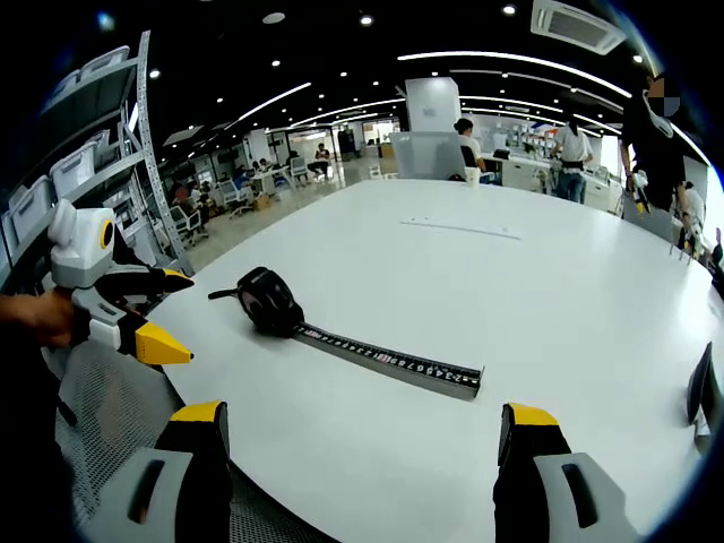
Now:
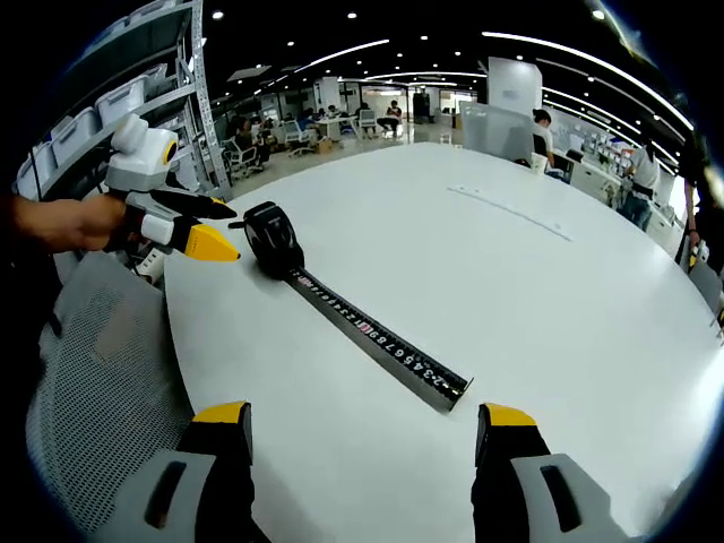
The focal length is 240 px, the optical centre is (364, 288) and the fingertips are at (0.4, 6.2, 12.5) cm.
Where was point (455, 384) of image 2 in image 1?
[473, 375]
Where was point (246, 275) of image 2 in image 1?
[249, 340]
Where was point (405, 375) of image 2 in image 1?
[429, 382]
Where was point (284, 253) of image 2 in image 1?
[285, 313]
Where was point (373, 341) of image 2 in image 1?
[395, 365]
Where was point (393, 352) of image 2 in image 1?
[415, 369]
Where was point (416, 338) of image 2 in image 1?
[426, 354]
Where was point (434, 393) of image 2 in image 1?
[459, 387]
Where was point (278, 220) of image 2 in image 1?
[277, 282]
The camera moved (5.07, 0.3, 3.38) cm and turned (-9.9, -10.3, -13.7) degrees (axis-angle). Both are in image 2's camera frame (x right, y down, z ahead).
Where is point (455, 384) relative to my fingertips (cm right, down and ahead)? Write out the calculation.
Match in image 1: (473, 375)
Lens distortion: too large to triangulate
Depth ≈ 16.0 cm
Right of the camera ≈ 6.8 cm
Down from the camera ≈ 7.2 cm
Offset = (right, down, depth) − fingertips = (6.8, 7.2, 16.0) − (0.4, 6.2, 12.5) = (6.4, 1.0, 3.5) cm
Between the fingers? no
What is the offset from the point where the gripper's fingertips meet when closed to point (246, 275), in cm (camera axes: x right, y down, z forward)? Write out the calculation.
Match in image 1: (249, 340)
Lens distortion: small
Corrected for the turn = (249, 340) rotated by (9.9, 10.3, 13.7) degrees = (296, 275)
Parallax in x = 296 − 246 = 50 px
Pixels from centre = 296 − 364 = -68 px
Depth = (focal length × move right − pixels from centre × move ahead) / parallax = (240 × 5.07 − (-68) × 3.38) / 50 = (1216.8 − (-229.84)) / 50 = 1446.64 / 50 = 28.9 cm
Right of the camera ≈ -15.6 cm
Down from the camera ≈ -1.7 cm
Offset = (right, down, depth) − fingertips = (-15.6, -1.7, 28.9) − (0.4, 6.2, 12.5) = (-16.0, -7.9, 16.4) cm
Between the fingers? no
